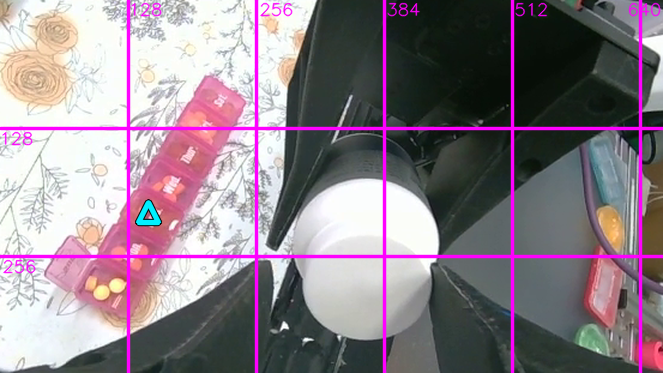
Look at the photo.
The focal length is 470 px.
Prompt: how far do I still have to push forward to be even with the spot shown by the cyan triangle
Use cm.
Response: 13.4 centimeters.

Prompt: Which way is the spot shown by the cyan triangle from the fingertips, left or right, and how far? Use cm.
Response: 14.7 centimeters left.

